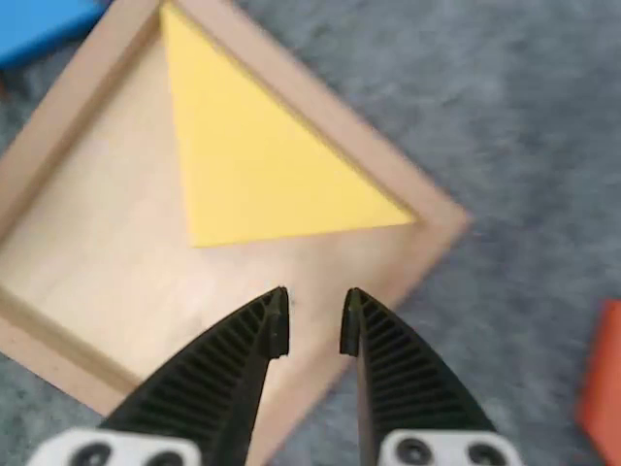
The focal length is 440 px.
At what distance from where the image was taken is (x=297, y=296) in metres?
0.148

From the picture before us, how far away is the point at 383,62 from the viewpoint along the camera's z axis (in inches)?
5.49

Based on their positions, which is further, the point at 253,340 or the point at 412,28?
the point at 412,28

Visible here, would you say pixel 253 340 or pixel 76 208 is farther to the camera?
pixel 76 208

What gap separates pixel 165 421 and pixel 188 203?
0.076 metres

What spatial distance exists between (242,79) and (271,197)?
0.038 metres

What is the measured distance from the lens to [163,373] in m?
0.092

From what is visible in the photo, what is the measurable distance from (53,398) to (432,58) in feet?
0.548

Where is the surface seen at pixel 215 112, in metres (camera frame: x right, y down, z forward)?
(-0.028, -0.036, 0.138)

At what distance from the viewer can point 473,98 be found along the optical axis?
0.143 meters

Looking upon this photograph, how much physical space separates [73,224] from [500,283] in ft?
0.474

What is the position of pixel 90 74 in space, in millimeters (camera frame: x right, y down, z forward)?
(-66, -47, 135)

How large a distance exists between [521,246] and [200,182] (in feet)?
0.362

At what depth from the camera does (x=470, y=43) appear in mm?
140

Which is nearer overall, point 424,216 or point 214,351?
point 214,351

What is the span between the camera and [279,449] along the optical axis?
154mm

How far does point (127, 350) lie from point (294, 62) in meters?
0.109

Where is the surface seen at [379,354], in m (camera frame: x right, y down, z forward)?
(0.016, 0.028, 0.098)

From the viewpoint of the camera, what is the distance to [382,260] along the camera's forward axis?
5.75 inches

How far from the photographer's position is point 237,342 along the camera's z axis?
4.02 inches

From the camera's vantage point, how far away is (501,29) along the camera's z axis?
0.140m
